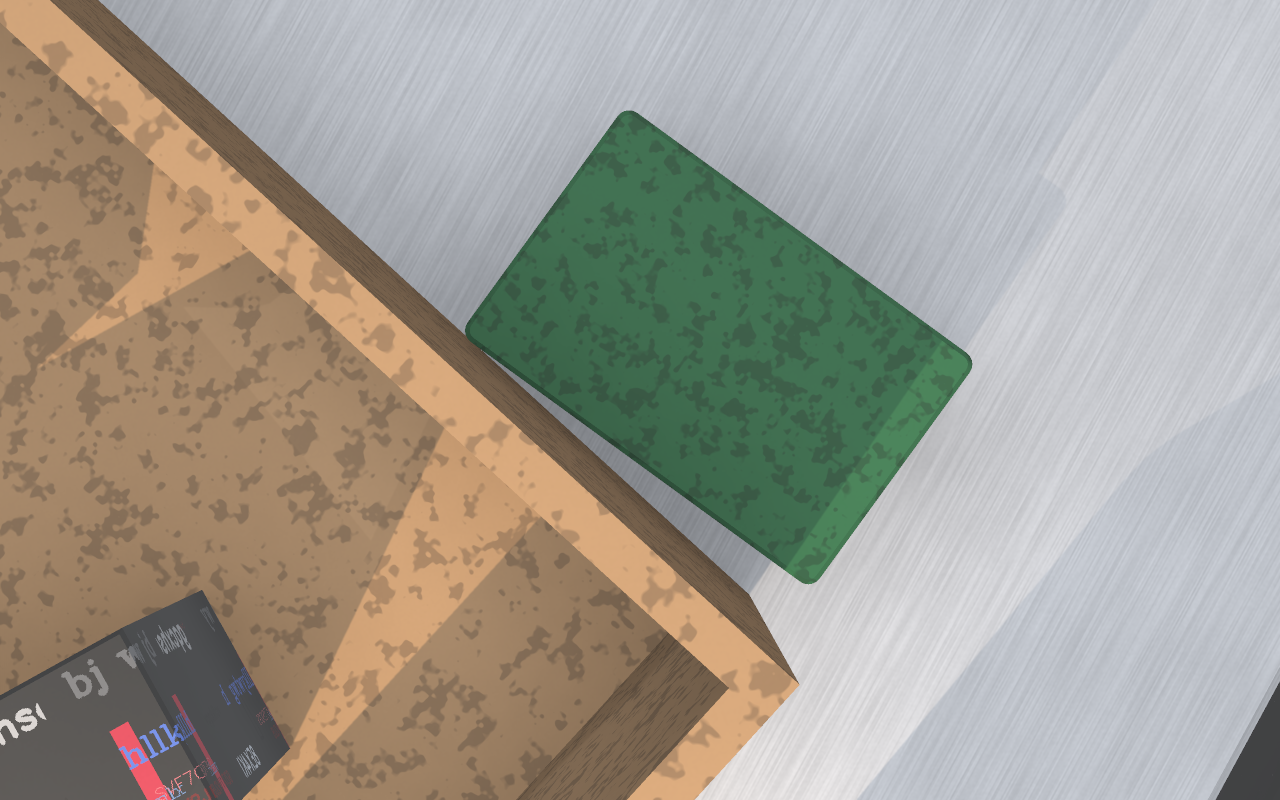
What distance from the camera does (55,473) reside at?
560 millimetres

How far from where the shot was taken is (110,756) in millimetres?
471

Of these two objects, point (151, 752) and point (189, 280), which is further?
point (189, 280)

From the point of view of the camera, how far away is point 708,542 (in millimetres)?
564

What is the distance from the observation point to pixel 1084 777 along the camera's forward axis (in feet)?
1.851

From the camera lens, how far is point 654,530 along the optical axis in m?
0.462

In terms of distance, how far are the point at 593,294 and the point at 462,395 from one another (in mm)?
135

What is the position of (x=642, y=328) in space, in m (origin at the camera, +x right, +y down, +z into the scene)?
(0.000, -0.014, 0.525)

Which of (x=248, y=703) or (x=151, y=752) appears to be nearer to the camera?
(x=151, y=752)

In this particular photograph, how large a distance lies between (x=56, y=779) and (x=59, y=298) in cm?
12.6

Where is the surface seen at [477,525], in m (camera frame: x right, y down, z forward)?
(-0.034, 0.026, 0.560)

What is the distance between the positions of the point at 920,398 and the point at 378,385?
4.52 inches

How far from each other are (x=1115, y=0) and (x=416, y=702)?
0.208m

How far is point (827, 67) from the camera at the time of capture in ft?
1.848

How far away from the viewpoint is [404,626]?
0.561 meters

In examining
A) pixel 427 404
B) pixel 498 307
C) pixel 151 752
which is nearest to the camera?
pixel 427 404

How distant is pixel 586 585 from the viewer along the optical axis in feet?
1.839
